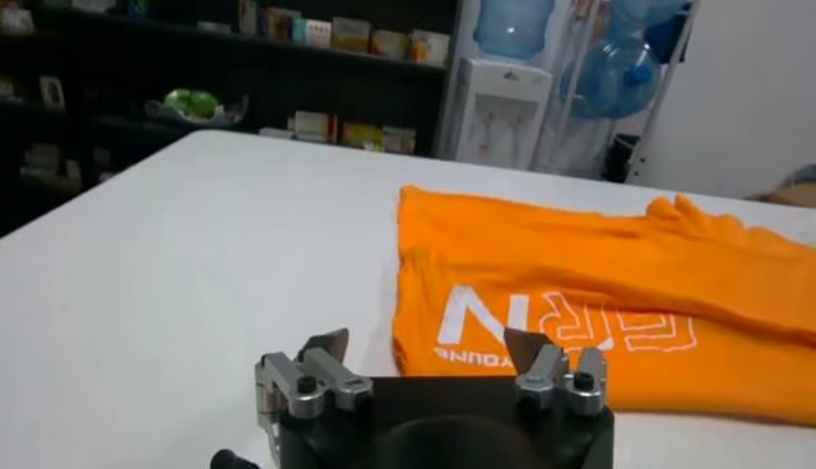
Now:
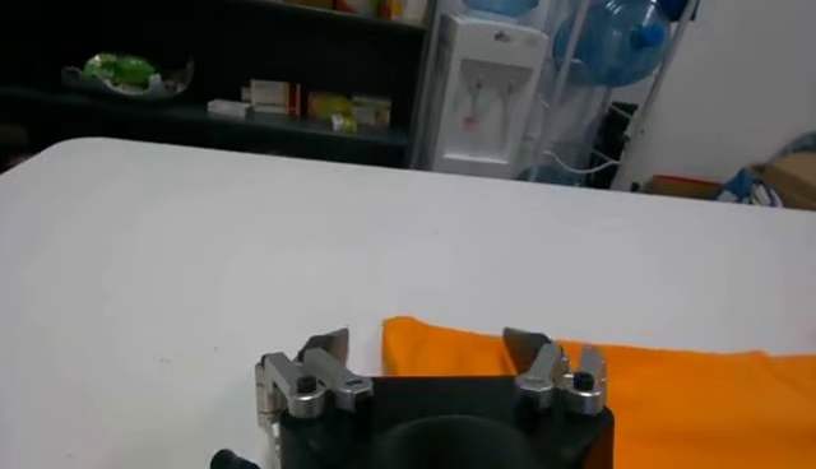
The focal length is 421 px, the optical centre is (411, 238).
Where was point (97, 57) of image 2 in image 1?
[174, 93]
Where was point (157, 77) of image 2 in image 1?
[220, 108]
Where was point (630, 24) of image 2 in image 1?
[624, 65]
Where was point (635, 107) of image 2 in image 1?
[637, 139]
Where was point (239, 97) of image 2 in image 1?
[285, 126]
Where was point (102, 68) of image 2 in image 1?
[178, 101]
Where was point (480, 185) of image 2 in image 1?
[469, 168]
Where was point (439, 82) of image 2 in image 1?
[457, 114]
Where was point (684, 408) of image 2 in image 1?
[565, 264]
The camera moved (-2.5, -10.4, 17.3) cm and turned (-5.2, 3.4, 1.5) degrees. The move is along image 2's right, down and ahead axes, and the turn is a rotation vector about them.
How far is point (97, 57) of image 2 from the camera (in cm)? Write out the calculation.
In image 1: (174, 93)
Lens distortion: small
With the camera's turn undone = (174, 93) rotated by (5.2, -3.4, -1.5) degrees = (126, 49)
Disparity in x = 126 - 97 = 29 px
Pixels from centre = 126 - 411 = -285 px
Depth = (focal length × move right - pixels from centre × move ahead) / disparity = (421 × (-2.5) - (-285) × 17.3) / 29 = (-1052.5 - (-4930.5)) / 29 = 3878 / 29 = 133.7 cm
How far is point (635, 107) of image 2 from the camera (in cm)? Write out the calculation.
In image 1: (637, 139)
Lens distortion: small
With the camera's turn undone = (637, 139) rotated by (5.2, -3.4, -1.5) degrees = (608, 96)
Disparity in x = 608 - 635 = -27 px
Pixels from centre = 608 - 411 = 197 px
Depth = (focal length × move right - pixels from centre × move ahead) / disparity = (421 × (-2.5) - 197 × 17.3) / (-27) = (-1052.5 - 3408.1) / (-27) = -4460.6 / (-27) = 165.2 cm
